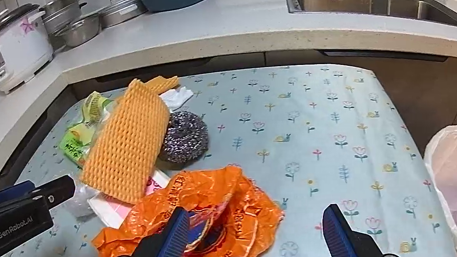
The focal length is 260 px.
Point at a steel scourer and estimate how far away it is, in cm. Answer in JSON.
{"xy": [186, 138], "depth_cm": 29.8}
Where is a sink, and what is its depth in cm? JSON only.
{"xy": [375, 1], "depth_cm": 76.1}
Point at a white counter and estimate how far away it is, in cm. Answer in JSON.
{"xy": [213, 34], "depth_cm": 46.3}
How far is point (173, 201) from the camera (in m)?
0.223
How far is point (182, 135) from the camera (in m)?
0.298
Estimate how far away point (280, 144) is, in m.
0.319
